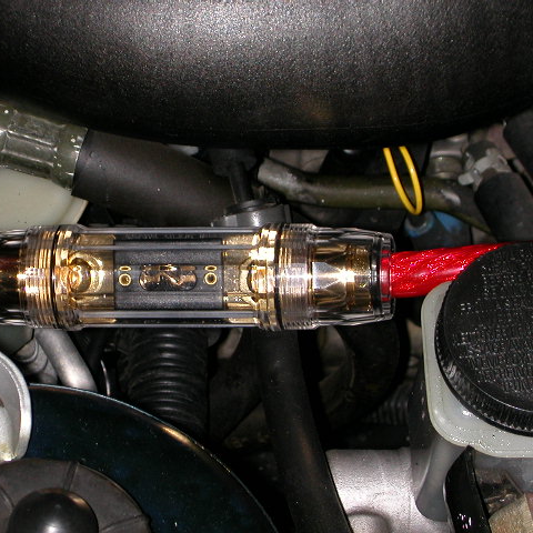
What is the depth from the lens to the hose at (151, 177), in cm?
86.0
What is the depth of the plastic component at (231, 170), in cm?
85.5
